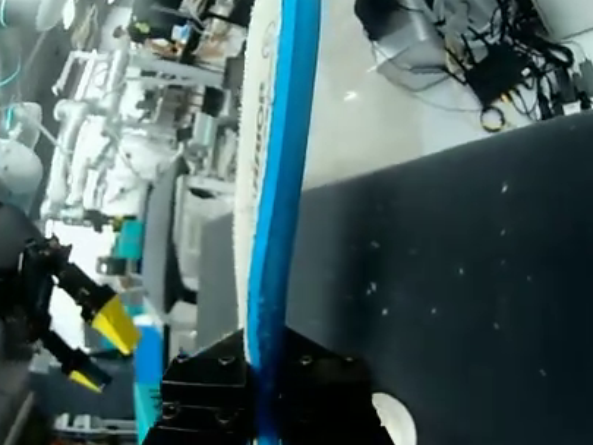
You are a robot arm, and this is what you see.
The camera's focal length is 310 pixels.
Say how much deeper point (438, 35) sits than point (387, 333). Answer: Roughly 48.8 cm.
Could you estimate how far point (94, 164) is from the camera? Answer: Roughly 196.5 cm.
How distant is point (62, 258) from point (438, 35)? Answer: Roughly 99.9 cm.
